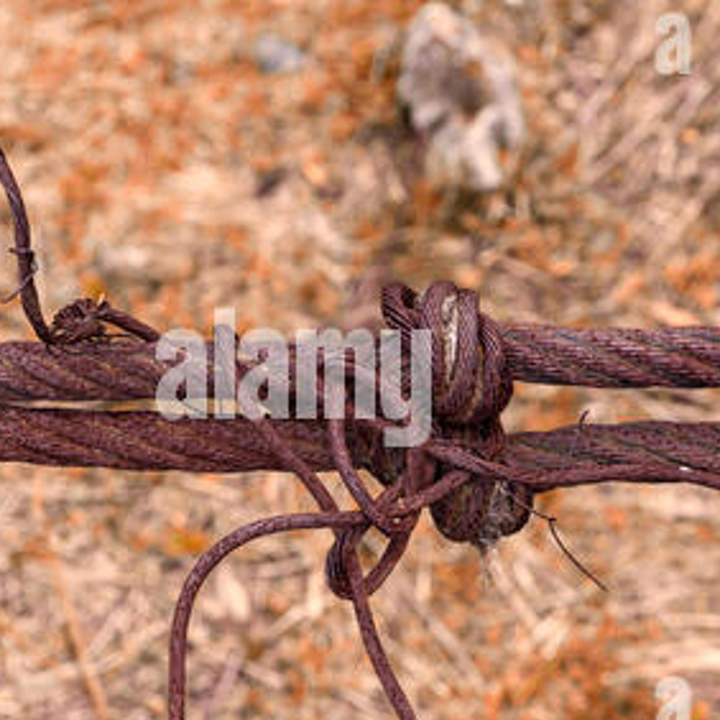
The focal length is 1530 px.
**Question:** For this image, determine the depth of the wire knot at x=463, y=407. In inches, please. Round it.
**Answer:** 16 in

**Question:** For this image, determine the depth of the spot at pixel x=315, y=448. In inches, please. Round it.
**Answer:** 16 in

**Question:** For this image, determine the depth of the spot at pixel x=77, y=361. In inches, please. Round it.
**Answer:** 16 in

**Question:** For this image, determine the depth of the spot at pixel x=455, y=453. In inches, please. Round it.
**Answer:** 16 in

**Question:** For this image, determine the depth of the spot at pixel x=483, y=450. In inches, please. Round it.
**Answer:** 16 in

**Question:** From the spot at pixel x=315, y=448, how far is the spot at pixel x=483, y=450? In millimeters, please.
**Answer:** 45 mm

